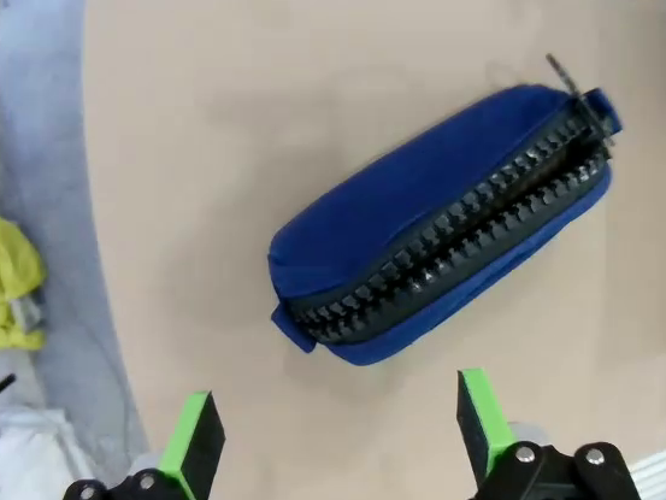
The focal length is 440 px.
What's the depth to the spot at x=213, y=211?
approx. 28.1 centimeters
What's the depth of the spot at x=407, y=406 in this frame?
approx. 31.6 centimeters
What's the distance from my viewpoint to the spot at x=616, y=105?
approx. 27.8 centimeters
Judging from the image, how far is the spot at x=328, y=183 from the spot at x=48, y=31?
approx. 130.1 centimeters
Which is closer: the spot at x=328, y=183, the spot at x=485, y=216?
the spot at x=485, y=216
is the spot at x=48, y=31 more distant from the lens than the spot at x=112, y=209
yes
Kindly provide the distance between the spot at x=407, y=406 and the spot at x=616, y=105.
approx. 28.8 centimeters
